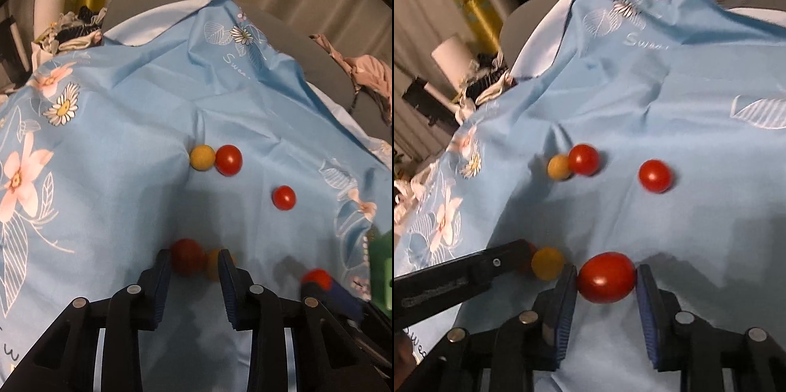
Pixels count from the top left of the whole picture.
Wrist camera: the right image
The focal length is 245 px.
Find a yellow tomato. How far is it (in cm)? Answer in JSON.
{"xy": [548, 263], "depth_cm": 17.6}
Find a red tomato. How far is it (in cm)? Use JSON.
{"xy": [606, 276], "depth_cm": 11.3}
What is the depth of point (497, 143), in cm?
32.1
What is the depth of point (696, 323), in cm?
7.5
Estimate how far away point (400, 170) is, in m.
1.571
